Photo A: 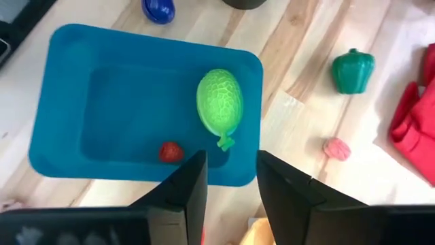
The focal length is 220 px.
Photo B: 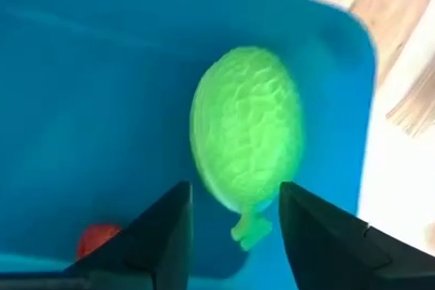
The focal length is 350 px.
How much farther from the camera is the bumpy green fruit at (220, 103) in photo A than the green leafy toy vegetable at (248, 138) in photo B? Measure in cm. 8.5 centimetres
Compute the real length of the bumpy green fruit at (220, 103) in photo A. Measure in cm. 8.6 centimetres
